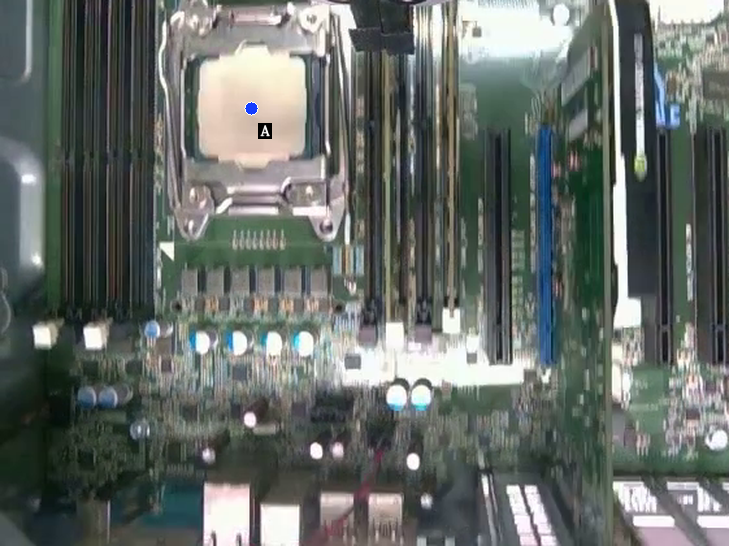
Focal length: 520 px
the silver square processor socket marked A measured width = 4.4 centimetres
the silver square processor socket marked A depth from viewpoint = 20.2 centimetres
